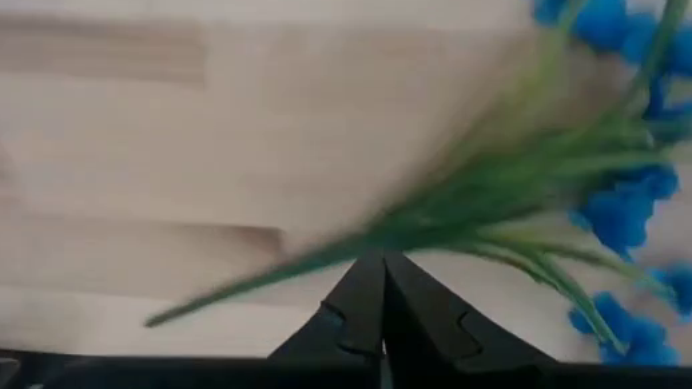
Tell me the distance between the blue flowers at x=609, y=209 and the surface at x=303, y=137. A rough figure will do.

14 centimeters

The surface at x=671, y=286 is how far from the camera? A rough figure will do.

22 centimeters

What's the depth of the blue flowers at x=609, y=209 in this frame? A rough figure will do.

19 centimeters

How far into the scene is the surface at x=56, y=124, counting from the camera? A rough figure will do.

20 centimeters

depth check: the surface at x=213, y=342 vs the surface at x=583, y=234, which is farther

The surface at x=213, y=342

